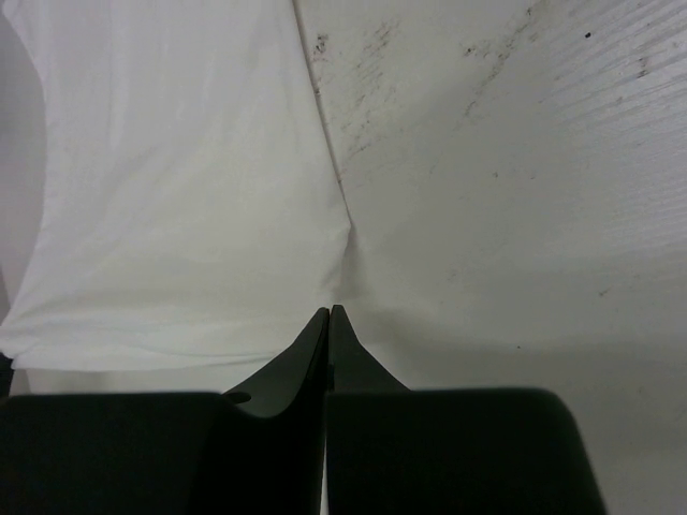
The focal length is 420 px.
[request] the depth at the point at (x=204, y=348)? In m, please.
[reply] 0.272
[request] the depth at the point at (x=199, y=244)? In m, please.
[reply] 0.260
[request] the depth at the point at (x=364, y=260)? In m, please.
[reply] 0.177
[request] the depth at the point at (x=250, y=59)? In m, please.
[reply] 0.205
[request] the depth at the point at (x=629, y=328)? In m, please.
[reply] 0.119
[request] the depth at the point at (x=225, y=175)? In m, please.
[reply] 0.231
